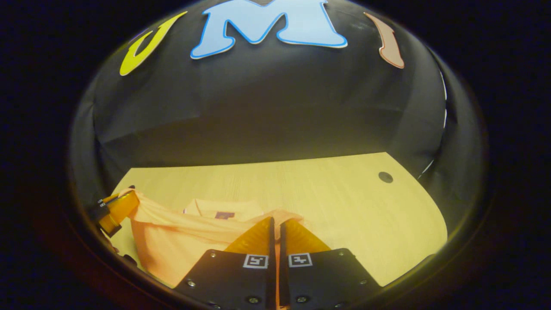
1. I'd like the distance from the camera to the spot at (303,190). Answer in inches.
11.9 in.
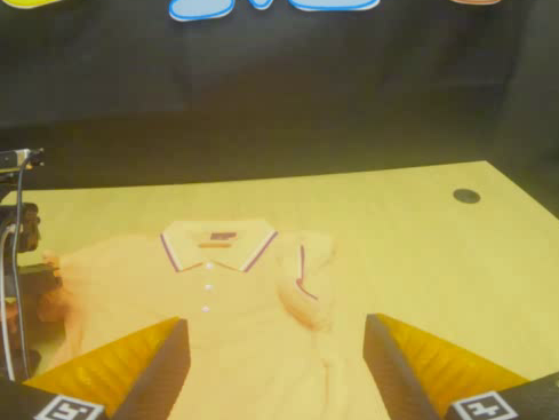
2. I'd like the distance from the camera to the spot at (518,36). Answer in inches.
21.4 in.
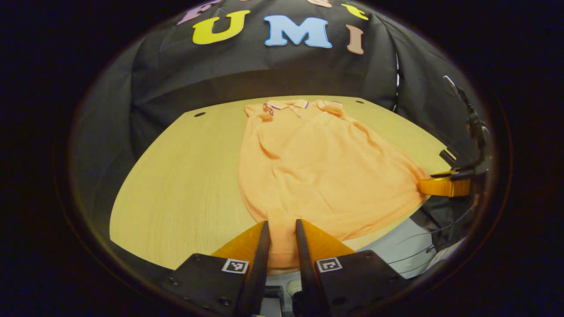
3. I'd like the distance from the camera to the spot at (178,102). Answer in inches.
23.5 in.
